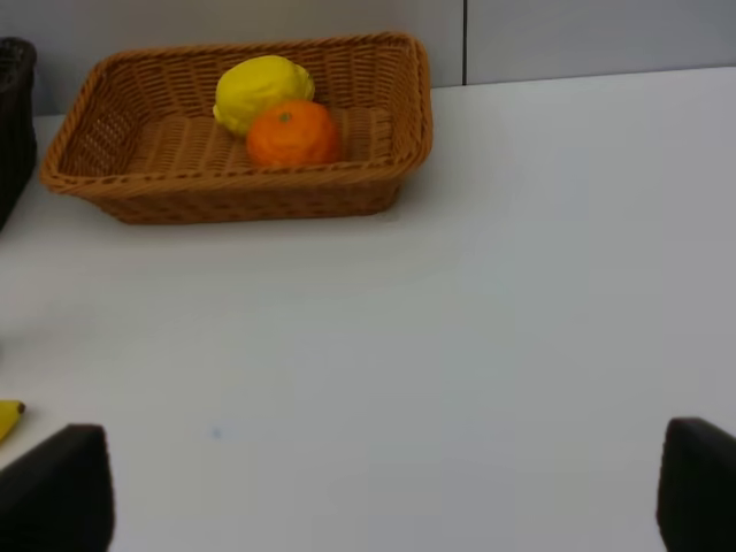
Input: How far would I have to move to get from the tan basket at column 137, row 190 to the point at column 683, row 339 in a straight line (cm)?
Output: 39.0 centimetres
Input: Between the point at column 480, row 145 and the tan basket at column 137, row 190, which is nearer the lens?
Output: The tan basket at column 137, row 190, by the look of it.
Input: Depth reading at the point at column 206, row 271 (cm)?
Output: I'd say 54.2 centimetres.
Input: How long would a straight line from the point at column 653, row 274 to the point at column 335, row 361 be (cm)?
Output: Straight line: 23.2 centimetres.
